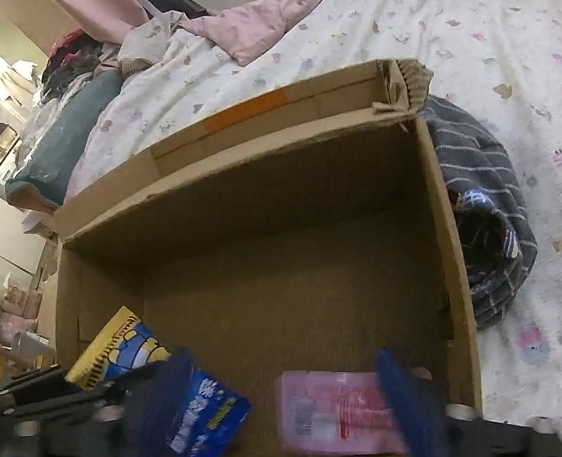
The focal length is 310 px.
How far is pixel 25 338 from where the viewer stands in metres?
1.133

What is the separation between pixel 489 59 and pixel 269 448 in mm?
468

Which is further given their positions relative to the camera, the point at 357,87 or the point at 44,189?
the point at 44,189

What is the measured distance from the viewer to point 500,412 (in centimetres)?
14.0

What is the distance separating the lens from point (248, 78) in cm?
49.8

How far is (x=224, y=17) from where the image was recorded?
2.213ft

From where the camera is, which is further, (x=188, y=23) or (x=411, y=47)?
(x=188, y=23)

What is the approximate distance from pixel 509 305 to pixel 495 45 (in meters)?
0.335

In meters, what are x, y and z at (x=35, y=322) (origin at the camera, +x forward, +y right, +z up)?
(1.607, -1.734, -0.580)

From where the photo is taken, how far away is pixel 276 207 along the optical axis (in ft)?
0.676

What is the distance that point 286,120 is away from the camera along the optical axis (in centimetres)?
31.7

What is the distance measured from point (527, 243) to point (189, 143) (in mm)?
347

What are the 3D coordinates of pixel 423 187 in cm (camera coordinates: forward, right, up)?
(15.4, 7.6, 2.4)

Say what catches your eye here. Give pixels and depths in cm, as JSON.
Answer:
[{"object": "flat pink snack packet", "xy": [333, 415], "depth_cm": 18.4}, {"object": "dark striped cloth", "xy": [485, 217], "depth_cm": 16.3}]

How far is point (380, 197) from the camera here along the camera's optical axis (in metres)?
0.198

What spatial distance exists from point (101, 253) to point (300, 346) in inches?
7.41

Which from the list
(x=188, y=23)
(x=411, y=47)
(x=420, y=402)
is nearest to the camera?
(x=420, y=402)

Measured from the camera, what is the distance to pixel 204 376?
0.200 metres
